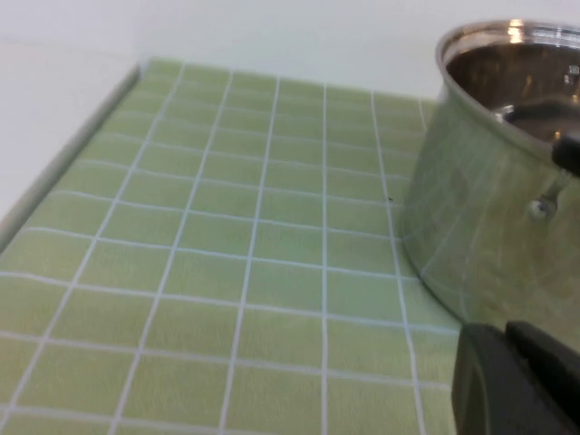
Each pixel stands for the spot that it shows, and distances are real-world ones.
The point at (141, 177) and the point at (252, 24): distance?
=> 0.214 meters
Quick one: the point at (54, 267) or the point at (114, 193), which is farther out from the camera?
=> The point at (114, 193)
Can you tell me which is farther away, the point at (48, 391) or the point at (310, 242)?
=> The point at (310, 242)
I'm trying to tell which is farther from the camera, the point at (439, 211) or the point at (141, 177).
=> The point at (141, 177)
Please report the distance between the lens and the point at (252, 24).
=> 0.541 meters
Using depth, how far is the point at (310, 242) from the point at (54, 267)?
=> 0.164 meters
